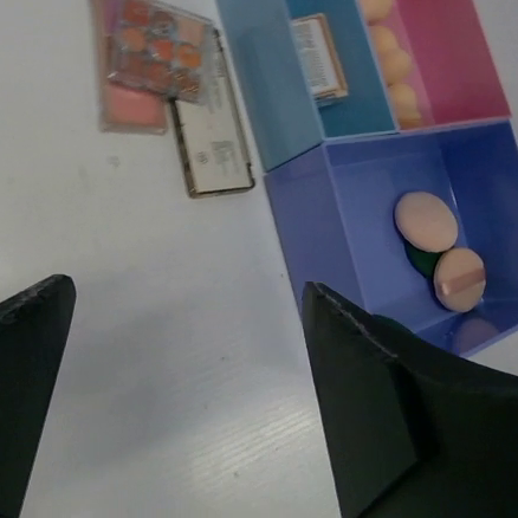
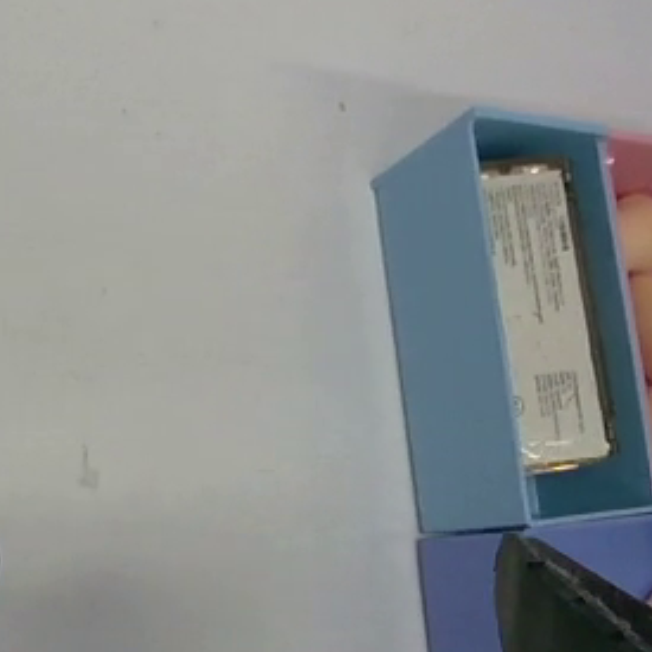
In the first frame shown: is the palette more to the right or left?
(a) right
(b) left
(b)
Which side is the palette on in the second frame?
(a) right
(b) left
(a)
